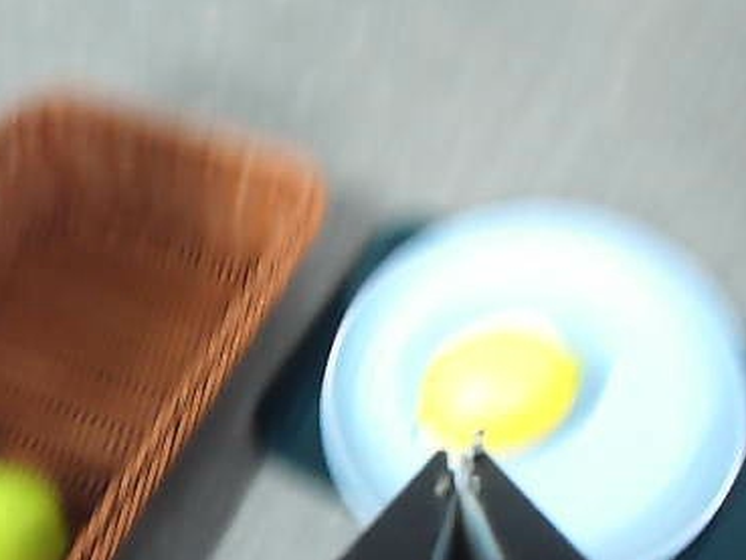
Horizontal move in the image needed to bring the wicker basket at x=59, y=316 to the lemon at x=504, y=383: right.
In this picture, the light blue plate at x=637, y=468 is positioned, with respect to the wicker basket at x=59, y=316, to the right.
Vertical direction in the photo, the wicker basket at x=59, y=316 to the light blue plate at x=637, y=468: down.
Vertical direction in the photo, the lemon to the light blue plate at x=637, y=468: down.
